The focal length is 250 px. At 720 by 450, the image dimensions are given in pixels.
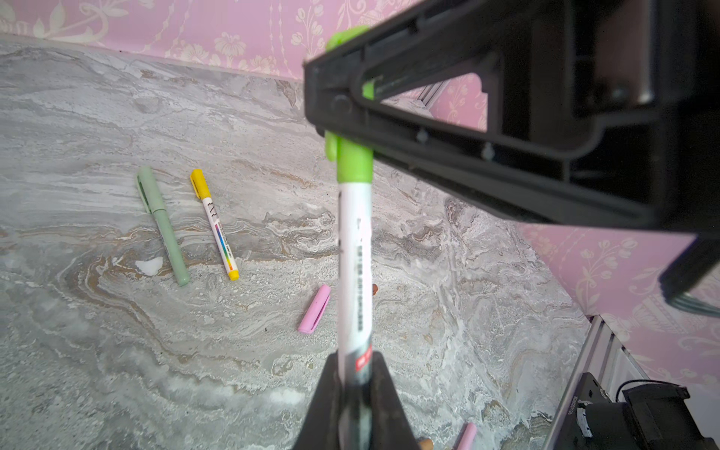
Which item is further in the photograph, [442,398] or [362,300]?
[442,398]

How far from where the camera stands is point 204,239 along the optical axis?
28.5 centimetres

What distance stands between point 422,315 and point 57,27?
0.618 metres

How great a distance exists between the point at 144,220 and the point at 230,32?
347mm

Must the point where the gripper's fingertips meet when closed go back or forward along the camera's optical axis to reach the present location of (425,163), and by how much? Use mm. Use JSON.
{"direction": "back", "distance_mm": 30}

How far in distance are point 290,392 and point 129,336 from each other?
5.84 inches

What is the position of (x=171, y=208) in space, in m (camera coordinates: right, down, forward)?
(-0.209, -0.012, 0.286)

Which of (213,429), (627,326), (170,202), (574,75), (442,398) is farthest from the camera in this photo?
(627,326)

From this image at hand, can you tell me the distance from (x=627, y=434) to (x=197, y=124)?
0.713 meters

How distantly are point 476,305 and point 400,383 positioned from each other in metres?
0.204

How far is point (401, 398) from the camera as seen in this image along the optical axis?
0.964ft

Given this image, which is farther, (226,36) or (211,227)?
(226,36)

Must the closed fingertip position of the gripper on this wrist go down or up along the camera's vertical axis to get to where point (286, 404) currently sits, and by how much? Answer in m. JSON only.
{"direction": "down", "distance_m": 0.114}

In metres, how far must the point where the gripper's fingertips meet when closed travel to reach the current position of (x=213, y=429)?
0.200

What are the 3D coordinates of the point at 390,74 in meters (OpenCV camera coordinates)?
(0.010, -0.040, 0.075)

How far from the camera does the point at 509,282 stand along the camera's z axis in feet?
1.679

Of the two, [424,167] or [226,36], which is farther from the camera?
[226,36]

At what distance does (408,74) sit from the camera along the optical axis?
79 mm

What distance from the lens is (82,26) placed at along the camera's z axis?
1.137ft

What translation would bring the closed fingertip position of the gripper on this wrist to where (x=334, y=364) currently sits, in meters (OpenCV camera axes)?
(-0.007, -0.006, -0.010)

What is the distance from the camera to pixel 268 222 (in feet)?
1.090

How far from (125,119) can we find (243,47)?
245 millimetres

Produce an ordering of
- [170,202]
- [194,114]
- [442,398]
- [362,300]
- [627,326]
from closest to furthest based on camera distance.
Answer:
1. [362,300]
2. [170,202]
3. [442,398]
4. [194,114]
5. [627,326]

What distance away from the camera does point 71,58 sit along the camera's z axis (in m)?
0.324

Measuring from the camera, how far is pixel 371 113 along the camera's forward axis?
0.218ft

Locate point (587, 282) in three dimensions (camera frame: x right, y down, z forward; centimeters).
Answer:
(55.7, 14.1, 61.3)

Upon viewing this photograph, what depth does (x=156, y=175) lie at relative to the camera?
29.7 cm
